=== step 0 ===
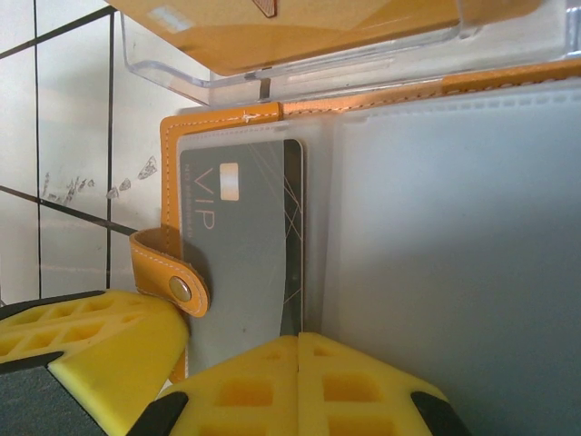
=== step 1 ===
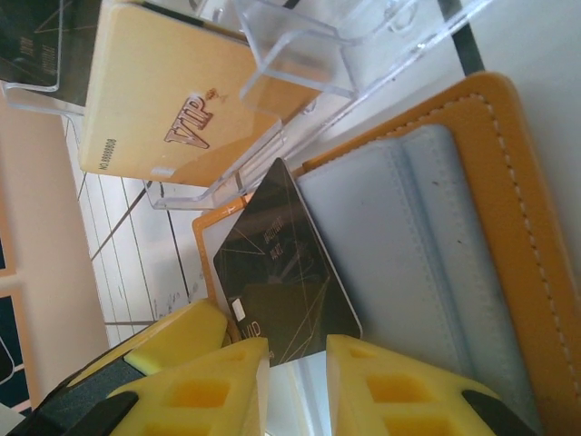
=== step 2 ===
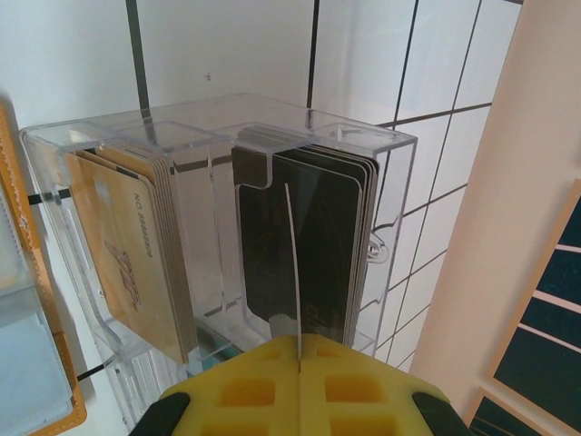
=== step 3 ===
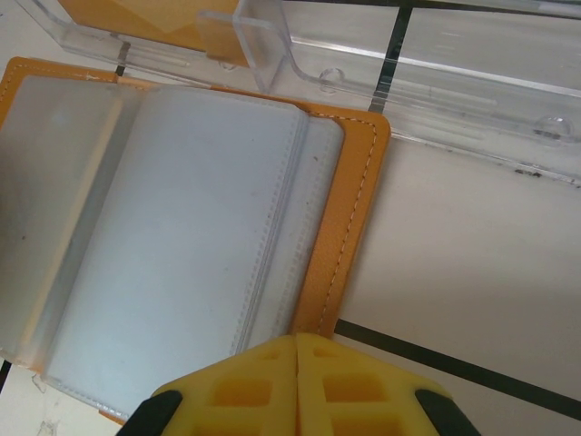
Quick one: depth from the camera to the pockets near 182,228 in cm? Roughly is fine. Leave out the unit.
10

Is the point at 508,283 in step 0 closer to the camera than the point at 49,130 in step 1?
Yes.

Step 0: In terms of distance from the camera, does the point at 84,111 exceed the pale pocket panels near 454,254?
Yes.

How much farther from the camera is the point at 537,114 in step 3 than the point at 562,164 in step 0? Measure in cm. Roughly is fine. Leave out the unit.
3

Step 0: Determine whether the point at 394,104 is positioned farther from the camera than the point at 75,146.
No.

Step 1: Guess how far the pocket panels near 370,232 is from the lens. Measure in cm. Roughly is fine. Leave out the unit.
8

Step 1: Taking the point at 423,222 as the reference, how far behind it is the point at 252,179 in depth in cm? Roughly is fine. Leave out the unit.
7

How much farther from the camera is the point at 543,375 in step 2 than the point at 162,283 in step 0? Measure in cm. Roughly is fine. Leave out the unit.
36

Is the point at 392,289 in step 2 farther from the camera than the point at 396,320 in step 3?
Yes.

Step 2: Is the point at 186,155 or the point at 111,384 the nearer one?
point at 186,155

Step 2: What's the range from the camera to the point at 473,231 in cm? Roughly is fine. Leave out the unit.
49

